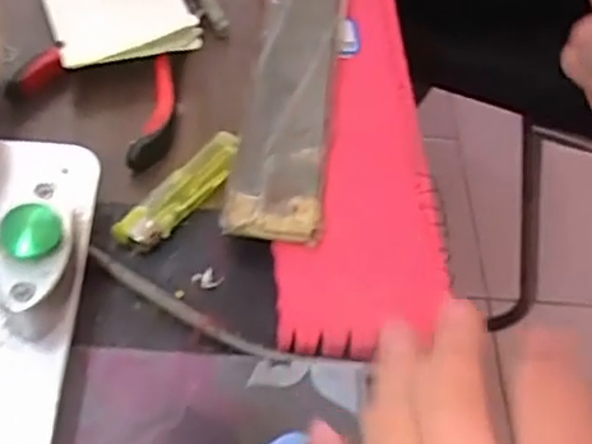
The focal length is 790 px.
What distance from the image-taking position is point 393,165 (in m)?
0.39

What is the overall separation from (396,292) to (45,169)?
163mm

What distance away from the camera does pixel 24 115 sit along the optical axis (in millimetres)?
385

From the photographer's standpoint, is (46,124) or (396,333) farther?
(46,124)

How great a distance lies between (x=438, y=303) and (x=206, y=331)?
10.0 centimetres

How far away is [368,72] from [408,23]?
38.6cm

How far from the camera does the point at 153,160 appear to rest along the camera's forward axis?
389 millimetres

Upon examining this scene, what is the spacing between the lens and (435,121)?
4.366 ft

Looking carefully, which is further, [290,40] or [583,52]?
[290,40]

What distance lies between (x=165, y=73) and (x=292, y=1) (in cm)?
8.7

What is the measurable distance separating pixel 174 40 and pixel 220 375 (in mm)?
180

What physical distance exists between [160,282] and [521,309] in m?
0.84

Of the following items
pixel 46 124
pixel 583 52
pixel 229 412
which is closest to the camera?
pixel 229 412

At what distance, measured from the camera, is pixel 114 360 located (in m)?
0.32

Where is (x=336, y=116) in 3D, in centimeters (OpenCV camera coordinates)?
(1.9, -5.3, 39.8)

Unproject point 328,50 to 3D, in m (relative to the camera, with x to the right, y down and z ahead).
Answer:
(0.016, -0.091, 0.422)

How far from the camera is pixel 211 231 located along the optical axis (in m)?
0.36

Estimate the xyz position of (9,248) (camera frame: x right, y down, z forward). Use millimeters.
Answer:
(-107, 10, 285)

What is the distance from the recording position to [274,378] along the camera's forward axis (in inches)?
12.64

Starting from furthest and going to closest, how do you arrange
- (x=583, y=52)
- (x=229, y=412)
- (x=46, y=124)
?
(x=46, y=124) → (x=583, y=52) → (x=229, y=412)

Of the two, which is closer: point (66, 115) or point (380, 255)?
point (380, 255)

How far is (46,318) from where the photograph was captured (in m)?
0.30

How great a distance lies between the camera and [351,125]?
1.297ft
